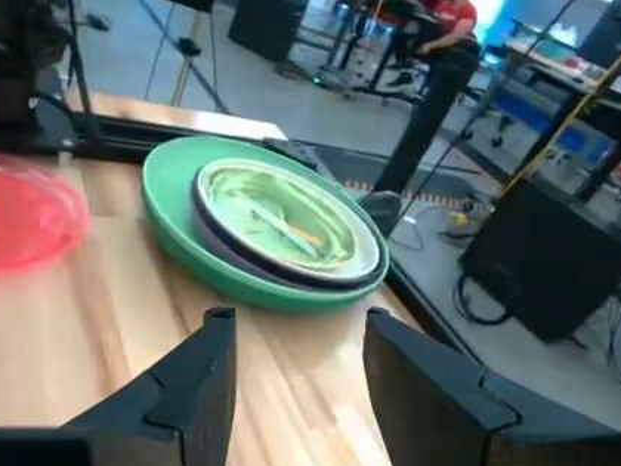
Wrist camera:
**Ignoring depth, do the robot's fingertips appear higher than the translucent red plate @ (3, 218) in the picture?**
no

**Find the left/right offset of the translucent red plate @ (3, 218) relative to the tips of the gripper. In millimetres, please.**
left: 218 mm

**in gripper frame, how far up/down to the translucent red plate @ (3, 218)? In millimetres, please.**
down: 57 mm

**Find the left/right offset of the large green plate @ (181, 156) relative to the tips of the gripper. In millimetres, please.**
left: 92 mm

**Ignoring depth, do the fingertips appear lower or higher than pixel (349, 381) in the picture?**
higher

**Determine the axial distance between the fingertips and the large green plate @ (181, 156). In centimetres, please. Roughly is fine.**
39 cm

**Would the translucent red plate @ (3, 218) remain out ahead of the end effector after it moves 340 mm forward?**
no

